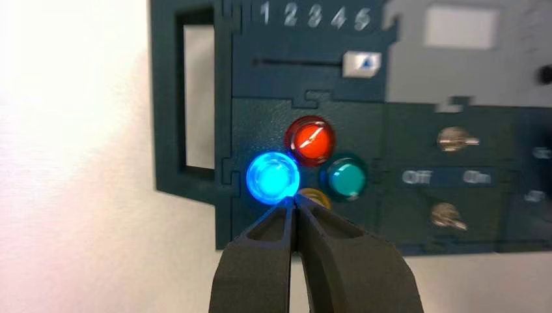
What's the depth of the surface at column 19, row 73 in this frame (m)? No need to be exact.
I'd estimate 0.23 m.
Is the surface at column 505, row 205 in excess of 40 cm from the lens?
No
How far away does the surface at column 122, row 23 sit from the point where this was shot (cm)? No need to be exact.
About 23 cm from the camera.
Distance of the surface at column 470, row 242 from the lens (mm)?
Somewhere near 206 mm.
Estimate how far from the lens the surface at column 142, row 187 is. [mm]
Somewhere near 255 mm.
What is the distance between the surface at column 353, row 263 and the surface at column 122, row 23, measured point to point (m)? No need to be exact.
It's about 0.26 m.
